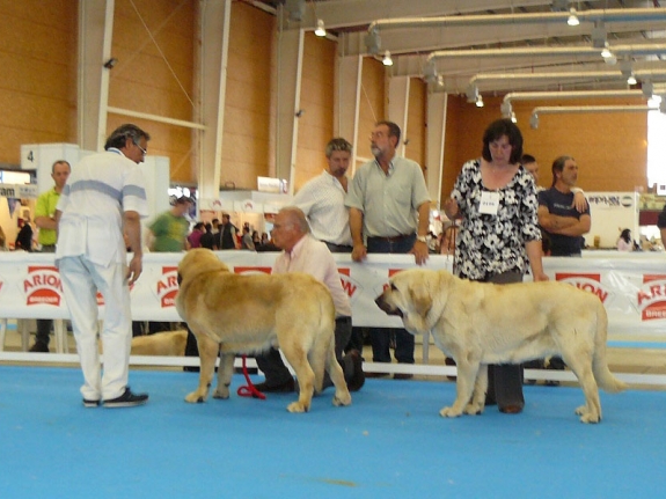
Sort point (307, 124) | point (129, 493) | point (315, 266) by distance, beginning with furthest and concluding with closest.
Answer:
point (307, 124)
point (315, 266)
point (129, 493)

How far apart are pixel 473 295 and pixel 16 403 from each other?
2.75 metres

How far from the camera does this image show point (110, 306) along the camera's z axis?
4765mm

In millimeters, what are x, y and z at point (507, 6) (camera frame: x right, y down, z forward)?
(4177, -5809, 20514)

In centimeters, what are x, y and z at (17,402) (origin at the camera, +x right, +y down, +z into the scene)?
(-188, 91, 511)

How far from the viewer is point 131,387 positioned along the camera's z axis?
5699 mm

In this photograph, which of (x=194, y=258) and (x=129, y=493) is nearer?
(x=129, y=493)

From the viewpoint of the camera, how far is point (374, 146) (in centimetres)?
588

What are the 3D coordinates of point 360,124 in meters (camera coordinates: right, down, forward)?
(0.93, -4.20, 28.80)

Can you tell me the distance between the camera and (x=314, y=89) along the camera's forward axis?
26.1 m

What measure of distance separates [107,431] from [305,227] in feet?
5.67

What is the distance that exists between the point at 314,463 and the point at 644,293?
3056 millimetres

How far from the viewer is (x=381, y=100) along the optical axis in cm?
3007

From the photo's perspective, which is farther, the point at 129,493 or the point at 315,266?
the point at 315,266

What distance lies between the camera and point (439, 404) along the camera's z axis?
508cm

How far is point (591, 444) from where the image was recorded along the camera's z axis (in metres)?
3.96

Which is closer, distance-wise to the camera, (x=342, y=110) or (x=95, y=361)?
(x=95, y=361)

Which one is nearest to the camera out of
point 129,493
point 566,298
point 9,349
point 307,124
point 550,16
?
point 129,493

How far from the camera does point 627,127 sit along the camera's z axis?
111 ft

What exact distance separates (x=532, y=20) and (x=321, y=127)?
9.66 metres

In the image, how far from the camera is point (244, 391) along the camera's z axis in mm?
5424

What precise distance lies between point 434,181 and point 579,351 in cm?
2882

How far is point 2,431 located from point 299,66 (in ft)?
68.1
